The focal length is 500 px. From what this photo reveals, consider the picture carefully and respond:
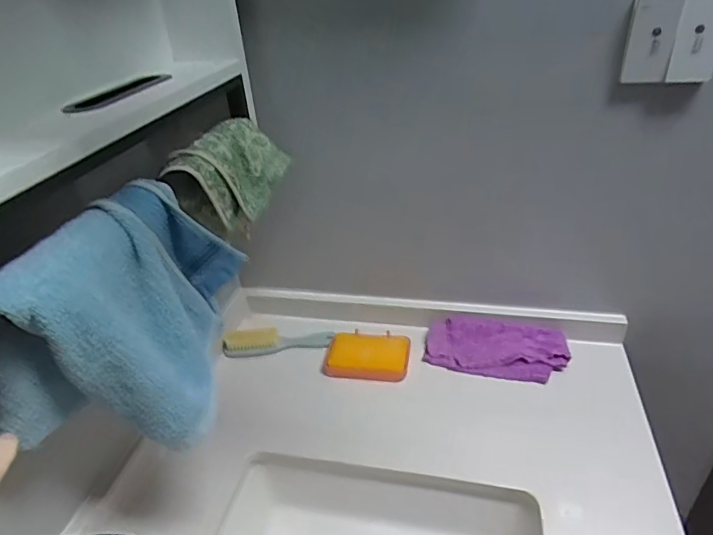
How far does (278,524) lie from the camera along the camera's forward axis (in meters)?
0.603

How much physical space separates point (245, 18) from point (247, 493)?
561 millimetres

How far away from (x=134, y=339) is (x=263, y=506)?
33.9 centimetres

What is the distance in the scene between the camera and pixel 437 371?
68.3cm

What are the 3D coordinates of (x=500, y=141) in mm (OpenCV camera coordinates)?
(168, -147, 583)

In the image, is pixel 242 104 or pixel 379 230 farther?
pixel 379 230

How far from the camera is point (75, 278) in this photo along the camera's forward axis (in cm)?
33.8

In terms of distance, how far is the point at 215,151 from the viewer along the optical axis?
1.704 ft

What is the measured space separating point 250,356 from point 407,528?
1.021ft

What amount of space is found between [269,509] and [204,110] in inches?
19.57

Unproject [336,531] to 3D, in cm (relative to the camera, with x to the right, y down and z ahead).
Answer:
(-2.4, 31.7, 59.9)

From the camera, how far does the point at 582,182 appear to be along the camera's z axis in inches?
25.52

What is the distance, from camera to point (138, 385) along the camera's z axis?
1.230ft

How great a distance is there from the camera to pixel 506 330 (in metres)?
0.702

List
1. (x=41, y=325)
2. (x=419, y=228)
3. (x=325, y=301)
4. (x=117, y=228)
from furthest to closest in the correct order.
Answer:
1. (x=419, y=228)
2. (x=325, y=301)
3. (x=117, y=228)
4. (x=41, y=325)

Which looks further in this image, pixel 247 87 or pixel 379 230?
pixel 379 230

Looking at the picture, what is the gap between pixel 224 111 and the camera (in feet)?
2.028

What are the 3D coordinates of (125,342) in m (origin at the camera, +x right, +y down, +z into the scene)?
(-0.167, 0.054, 0.360)

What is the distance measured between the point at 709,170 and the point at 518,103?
0.861 ft

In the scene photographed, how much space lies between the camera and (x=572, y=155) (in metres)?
0.591

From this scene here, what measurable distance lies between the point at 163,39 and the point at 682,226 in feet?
2.433

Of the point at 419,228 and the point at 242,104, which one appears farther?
the point at 419,228

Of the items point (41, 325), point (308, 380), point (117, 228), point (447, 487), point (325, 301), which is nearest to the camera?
point (41, 325)
